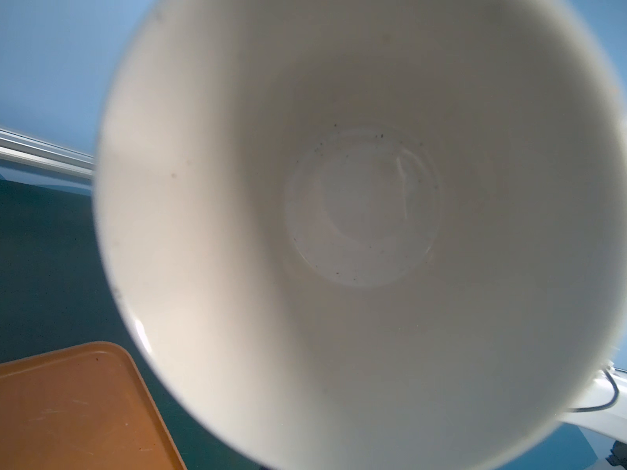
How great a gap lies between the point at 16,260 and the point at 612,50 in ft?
3.448

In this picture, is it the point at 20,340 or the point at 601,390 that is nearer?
the point at 601,390

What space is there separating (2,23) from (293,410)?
52.3 centimetres

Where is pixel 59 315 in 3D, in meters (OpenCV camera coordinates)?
(-0.305, 0.091, 0.311)

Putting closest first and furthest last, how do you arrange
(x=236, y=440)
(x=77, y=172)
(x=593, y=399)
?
1. (x=236, y=440)
2. (x=593, y=399)
3. (x=77, y=172)

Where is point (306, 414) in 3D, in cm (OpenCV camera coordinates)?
(-0.2, 4.6, 6.9)

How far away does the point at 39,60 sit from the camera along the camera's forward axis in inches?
14.47

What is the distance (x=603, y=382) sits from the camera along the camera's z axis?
0.717ft

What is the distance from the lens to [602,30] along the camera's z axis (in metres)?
0.540

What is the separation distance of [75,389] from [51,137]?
0.366 metres

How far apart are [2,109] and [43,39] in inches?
4.26

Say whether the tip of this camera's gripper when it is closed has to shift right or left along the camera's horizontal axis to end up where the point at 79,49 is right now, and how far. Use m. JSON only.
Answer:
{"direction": "left", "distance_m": 0.324}

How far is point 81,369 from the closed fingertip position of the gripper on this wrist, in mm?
336

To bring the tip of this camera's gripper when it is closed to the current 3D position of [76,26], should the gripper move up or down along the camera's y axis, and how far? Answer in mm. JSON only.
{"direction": "up", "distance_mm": 313}

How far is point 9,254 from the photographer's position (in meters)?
0.322

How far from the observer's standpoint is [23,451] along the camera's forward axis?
0.710ft

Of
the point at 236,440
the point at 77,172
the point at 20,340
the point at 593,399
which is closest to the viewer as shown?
the point at 236,440

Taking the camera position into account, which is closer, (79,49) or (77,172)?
(79,49)

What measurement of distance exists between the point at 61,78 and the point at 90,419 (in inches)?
16.75

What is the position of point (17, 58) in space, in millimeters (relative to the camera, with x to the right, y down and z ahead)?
(-376, -210, 355)

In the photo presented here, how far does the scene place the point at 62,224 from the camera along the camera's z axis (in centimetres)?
40.0

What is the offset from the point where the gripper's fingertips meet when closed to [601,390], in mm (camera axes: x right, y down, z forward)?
(248, 68, 123)

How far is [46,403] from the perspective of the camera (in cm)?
24.8

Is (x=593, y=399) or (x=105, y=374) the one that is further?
(x=105, y=374)

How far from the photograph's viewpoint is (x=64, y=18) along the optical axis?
1.172 feet

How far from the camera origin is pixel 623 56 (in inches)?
21.55

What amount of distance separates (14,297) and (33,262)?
0.054 m
